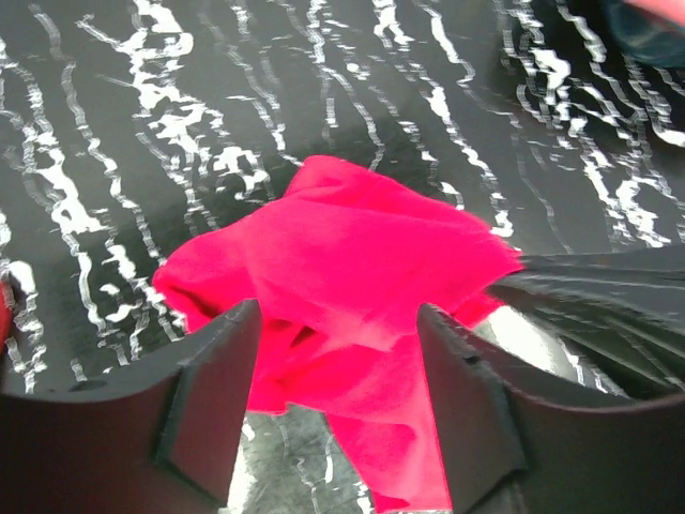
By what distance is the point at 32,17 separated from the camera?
342 mm

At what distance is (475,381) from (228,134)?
31.8 cm

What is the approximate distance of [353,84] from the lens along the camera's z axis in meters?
0.370

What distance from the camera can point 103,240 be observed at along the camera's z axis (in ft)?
1.063

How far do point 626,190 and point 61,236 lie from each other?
0.494 metres

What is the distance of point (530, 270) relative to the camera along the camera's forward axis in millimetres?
135

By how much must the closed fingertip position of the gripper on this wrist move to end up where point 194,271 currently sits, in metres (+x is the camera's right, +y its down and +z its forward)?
(-0.093, -0.013, 0.114)

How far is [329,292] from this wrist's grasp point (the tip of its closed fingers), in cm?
6.1

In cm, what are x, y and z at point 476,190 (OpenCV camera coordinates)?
(11.8, -6.3, 37.1)

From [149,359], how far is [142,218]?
271 millimetres

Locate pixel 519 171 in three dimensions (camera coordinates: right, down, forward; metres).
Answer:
(0.160, -0.081, 0.379)

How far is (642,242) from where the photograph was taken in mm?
384

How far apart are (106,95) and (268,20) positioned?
15.3 cm

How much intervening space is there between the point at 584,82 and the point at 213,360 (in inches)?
17.62

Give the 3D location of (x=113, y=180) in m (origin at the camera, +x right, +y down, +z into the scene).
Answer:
(-0.184, -0.065, 0.332)

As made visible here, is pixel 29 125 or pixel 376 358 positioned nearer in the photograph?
pixel 376 358

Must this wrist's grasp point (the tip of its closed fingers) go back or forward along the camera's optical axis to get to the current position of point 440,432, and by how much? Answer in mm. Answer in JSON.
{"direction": "back", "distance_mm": 28}

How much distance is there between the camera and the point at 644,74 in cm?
41.1

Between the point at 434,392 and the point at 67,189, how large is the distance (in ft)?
1.082

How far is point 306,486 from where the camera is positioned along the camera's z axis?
31.7 centimetres

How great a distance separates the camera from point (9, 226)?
0.317m

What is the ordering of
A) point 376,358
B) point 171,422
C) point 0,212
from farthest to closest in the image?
1. point 0,212
2. point 376,358
3. point 171,422

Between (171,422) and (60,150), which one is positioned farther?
(60,150)

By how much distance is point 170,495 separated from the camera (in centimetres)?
7.8

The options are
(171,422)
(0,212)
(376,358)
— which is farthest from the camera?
(0,212)

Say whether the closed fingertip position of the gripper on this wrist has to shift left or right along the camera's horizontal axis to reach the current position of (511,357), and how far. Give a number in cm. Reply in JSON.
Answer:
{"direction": "right", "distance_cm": 4.1}

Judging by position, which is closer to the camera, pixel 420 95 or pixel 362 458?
pixel 362 458
